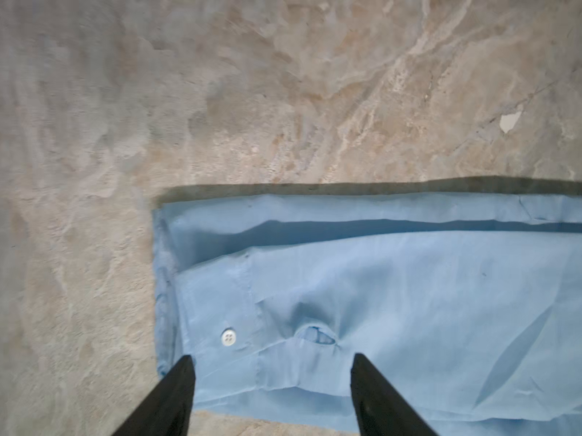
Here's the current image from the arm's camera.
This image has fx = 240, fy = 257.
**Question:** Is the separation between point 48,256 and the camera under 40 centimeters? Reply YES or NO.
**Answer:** YES

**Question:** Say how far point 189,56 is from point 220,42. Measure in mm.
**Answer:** 29 millimeters

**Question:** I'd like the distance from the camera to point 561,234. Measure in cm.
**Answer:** 23.0 centimeters

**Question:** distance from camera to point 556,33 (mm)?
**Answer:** 231 millimeters

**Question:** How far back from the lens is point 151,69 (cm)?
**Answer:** 20.0 centimeters

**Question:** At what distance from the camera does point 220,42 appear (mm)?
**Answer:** 203 millimeters

